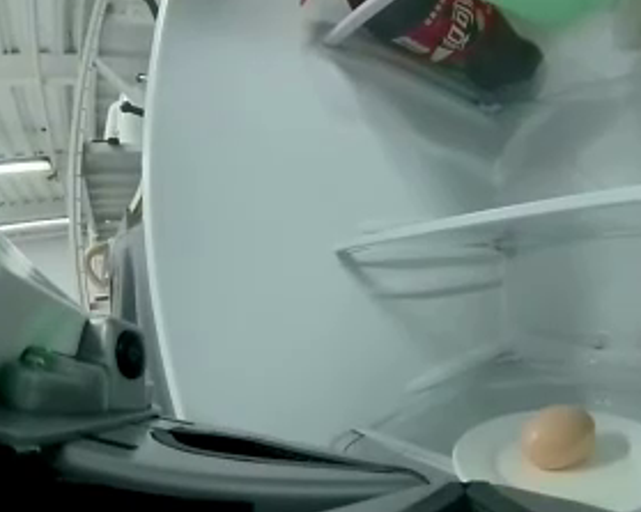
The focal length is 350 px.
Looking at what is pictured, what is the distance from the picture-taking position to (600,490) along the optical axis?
12.2 centimetres

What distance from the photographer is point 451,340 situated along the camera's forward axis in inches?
14.97

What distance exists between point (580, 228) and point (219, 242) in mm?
394

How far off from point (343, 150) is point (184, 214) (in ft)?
0.487

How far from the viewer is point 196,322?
254 mm

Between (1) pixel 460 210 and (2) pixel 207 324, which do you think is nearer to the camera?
(2) pixel 207 324

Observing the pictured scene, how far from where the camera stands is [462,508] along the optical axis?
78mm

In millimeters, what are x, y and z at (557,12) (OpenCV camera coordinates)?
(180, -229, 237)

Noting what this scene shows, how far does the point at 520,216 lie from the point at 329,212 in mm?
183

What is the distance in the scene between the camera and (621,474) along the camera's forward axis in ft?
0.416

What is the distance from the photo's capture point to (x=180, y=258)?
0.255m

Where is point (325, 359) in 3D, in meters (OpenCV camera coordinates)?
(0.001, 0.087, 0.299)

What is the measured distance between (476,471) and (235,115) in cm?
31.0

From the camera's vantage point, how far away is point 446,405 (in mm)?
337

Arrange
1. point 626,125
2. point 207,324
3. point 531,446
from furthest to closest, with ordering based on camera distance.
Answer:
point 626,125 > point 207,324 > point 531,446

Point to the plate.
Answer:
(632,471)

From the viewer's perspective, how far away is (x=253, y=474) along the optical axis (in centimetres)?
7.6

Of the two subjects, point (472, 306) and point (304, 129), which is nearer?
point (304, 129)
